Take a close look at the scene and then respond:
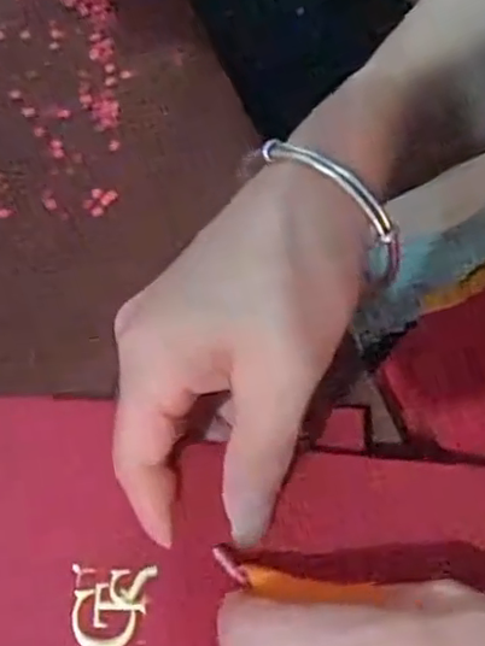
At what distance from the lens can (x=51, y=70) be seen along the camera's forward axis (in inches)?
14.81

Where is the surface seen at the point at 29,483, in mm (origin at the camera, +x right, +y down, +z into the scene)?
(-76, 58, 260)

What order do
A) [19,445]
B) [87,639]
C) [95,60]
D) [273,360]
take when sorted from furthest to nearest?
[95,60], [19,445], [87,639], [273,360]

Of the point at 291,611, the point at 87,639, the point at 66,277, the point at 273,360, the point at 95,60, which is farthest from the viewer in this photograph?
the point at 95,60

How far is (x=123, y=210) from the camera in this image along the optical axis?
0.34m

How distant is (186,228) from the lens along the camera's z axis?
1.123 ft

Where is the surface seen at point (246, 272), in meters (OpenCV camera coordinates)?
(0.001, -0.014, 0.206)

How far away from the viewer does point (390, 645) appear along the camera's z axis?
16.6 centimetres

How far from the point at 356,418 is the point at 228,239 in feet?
0.32

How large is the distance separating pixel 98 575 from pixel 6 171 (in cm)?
20.1

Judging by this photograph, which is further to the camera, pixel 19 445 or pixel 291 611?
pixel 19 445

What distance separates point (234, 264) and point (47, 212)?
166mm

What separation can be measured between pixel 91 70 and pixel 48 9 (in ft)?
0.16

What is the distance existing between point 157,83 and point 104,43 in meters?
0.04

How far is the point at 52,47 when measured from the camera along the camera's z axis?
382 millimetres

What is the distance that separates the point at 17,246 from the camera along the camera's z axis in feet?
1.12

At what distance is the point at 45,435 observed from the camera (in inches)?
10.25

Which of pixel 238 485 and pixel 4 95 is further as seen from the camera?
pixel 4 95

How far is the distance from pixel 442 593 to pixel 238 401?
0.240ft

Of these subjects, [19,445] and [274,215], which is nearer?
[274,215]

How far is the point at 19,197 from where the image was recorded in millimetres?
345

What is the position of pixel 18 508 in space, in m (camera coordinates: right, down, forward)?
(-0.081, 0.067, 0.261)

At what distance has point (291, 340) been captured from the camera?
205 millimetres
